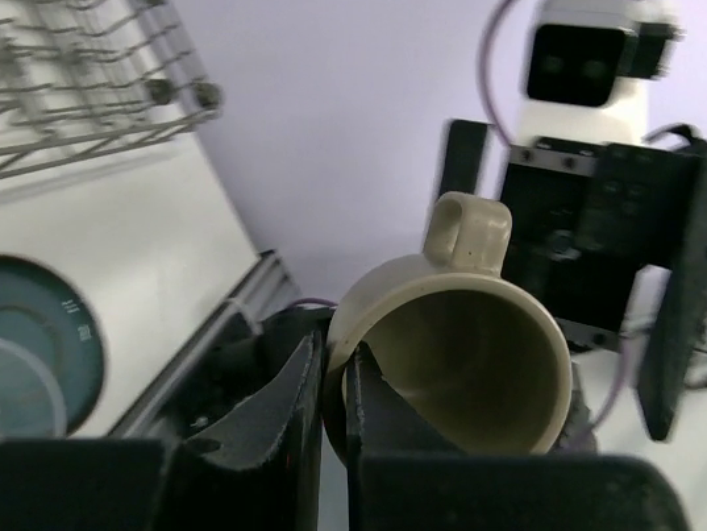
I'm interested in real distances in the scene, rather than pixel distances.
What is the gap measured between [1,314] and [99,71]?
1.028 ft

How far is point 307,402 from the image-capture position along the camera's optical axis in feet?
0.320

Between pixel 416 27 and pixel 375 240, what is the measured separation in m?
0.301

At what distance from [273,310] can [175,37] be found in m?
0.403

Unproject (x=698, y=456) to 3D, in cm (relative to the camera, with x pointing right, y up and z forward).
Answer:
(56.7, -31.3, 81.9)

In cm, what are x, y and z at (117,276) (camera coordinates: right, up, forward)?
(-22.4, -1.0, 48.9)

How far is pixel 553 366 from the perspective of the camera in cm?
13.8

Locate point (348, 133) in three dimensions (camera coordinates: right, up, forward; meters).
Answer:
(-0.007, 0.187, 0.743)

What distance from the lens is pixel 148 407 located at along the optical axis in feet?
1.517

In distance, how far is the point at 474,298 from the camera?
6.42 inches

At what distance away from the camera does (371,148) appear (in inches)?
29.38

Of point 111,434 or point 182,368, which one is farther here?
point 182,368

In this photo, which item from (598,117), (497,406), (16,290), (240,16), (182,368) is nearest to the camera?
(497,406)

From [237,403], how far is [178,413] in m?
0.087

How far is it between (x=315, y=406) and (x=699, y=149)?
0.306 m

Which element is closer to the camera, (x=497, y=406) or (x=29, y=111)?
(x=497, y=406)

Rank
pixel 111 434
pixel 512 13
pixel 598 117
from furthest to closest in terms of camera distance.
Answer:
pixel 512 13 → pixel 111 434 → pixel 598 117

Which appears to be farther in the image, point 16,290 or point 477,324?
point 16,290

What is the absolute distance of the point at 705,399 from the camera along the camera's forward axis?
0.778 metres

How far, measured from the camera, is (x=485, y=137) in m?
0.242

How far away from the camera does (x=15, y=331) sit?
368mm

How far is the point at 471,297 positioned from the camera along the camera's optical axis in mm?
164
